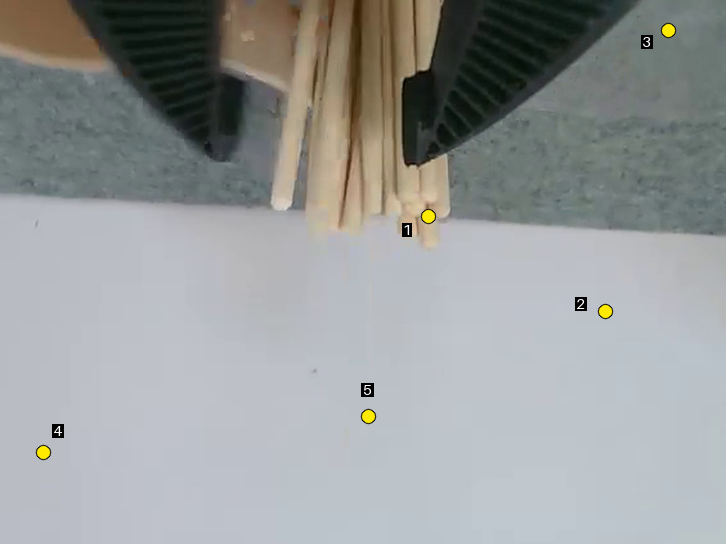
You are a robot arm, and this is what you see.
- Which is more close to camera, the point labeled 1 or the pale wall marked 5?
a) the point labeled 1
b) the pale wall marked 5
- a
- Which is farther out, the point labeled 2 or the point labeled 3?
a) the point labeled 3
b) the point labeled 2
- b
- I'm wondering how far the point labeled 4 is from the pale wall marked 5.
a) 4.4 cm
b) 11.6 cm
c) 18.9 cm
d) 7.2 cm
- c
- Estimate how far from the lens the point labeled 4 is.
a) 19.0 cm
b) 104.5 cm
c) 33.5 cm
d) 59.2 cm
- c
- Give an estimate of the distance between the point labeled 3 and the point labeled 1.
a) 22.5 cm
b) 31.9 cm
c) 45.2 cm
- a
